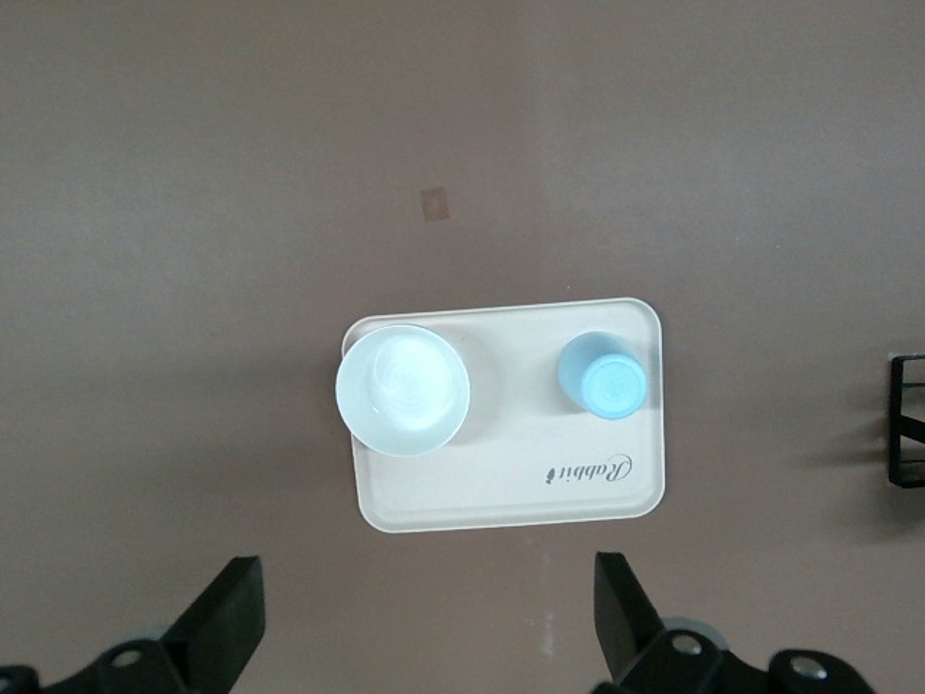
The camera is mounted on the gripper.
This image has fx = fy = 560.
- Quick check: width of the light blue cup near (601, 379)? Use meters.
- Approx. 0.058 m
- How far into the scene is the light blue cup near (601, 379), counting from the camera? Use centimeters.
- Approx. 44.6 cm
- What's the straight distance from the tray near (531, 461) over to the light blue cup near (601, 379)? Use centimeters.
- Approx. 15.1 cm
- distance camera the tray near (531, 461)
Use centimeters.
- Approx. 56.1 cm
